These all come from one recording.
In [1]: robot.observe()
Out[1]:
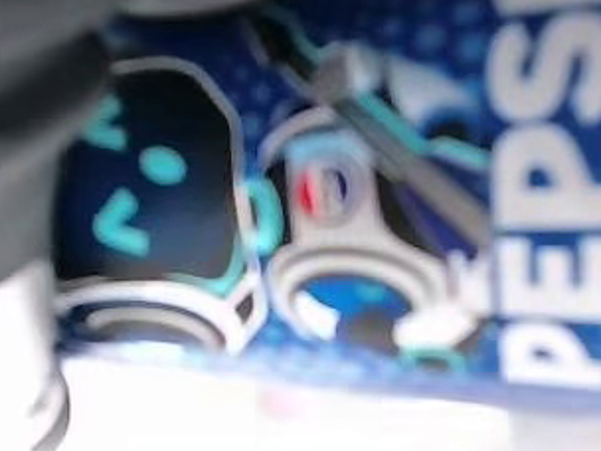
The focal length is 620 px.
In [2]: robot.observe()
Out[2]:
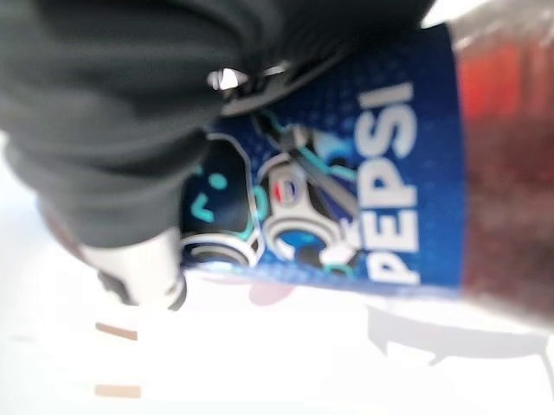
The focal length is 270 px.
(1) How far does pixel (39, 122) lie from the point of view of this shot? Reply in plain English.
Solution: That's 0.068 metres.
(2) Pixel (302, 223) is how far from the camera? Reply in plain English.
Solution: Around 0.078 metres.
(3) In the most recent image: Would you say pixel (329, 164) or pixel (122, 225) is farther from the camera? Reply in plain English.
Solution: It would be pixel (122, 225).
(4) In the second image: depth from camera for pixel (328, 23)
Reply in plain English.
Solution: About 0.068 metres from the camera.
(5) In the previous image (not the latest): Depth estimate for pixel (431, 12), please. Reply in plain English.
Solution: 0.068 metres or so.
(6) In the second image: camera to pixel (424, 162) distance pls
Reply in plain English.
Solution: Close to 0.062 metres.
